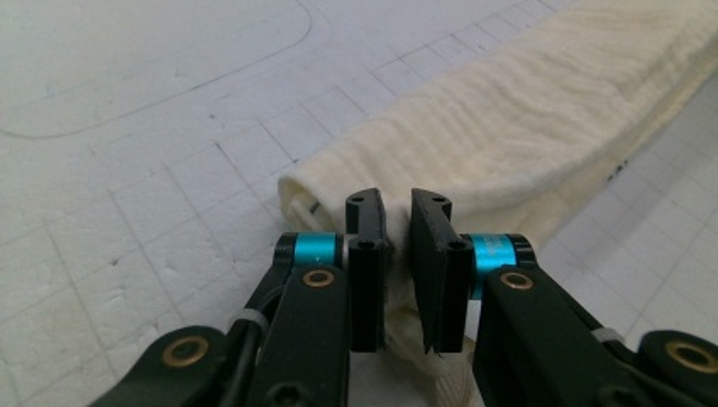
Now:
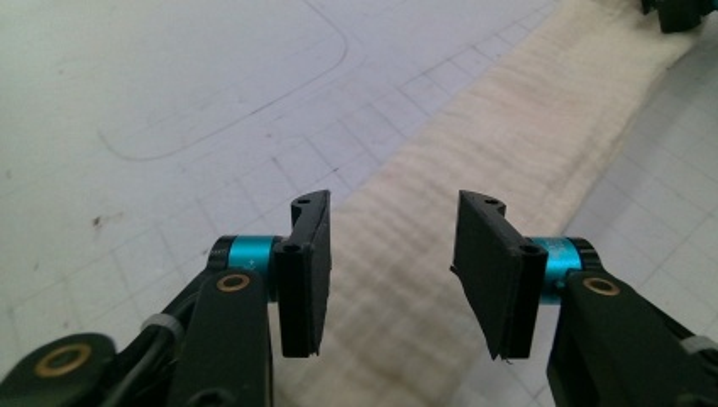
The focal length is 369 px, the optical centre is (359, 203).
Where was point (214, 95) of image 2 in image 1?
[143, 65]
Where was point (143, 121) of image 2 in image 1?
[41, 89]
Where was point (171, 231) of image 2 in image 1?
[68, 233]
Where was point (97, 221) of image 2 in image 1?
out of view
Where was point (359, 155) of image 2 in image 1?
[325, 144]
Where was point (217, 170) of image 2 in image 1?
[141, 155]
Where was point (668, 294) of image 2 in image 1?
[676, 313]
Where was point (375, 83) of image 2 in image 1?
[344, 65]
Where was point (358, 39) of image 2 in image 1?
[324, 16]
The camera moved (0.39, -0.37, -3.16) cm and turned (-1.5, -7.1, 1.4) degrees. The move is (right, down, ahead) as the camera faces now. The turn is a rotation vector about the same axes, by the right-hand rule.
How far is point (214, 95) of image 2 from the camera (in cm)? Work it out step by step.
Same point in image 1: (143, 65)
Lens distortion: small
Without the rotation = (143, 65) rotated by (1.5, 7.1, -1.4) degrees = (196, 67)
Disparity in y = 67 - 95 = -28 px
Pixels from centre = 67 - 203 = -136 px
Depth = (focal length × move down - pixels from centre × move ahead) / disparity = (369 × (-0.37) - (-136) × (-3.16)) / (-28) = (-136.53 - 429.76) / (-28) = -566.29 / (-28) = 20.2 cm
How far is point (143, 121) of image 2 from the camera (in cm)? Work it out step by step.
Same point in image 1: (41, 89)
Lens distortion: small
Without the rotation = (41, 89) rotated by (1.5, 7.1, -1.4) degrees = (109, 96)
Disparity in x = 109 - 143 = -34 px
Pixels from centre = 109 - 359 = -250 px
Depth = (focal length × move right - pixels from centre × move ahead) / disparity = (369 × 0.39 - (-250) × (-3.16)) / (-34) = (143.91 - 790) / (-34) = -646.09 / (-34) = 19.0 cm
